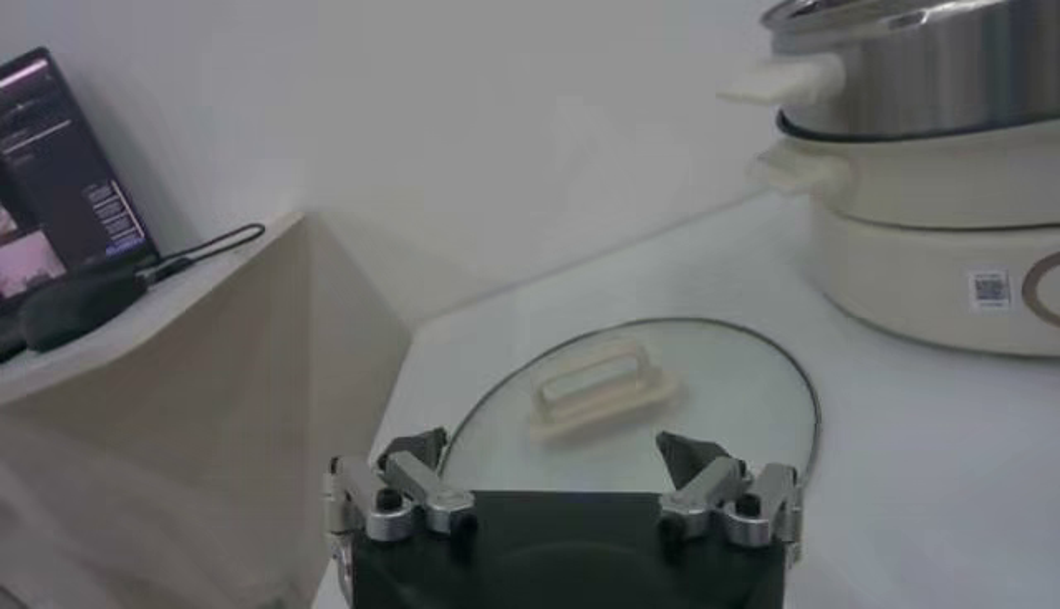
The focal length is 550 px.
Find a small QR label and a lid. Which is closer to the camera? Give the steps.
Small QR label: at (987, 282), depth ≈ 29.9 cm
Lid: at (698, 379), depth ≈ 41.8 cm
Depths: 29.9 < 41.8
Closer: small QR label
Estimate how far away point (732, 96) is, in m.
0.343
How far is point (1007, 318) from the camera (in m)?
0.302
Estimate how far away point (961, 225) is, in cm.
29.4
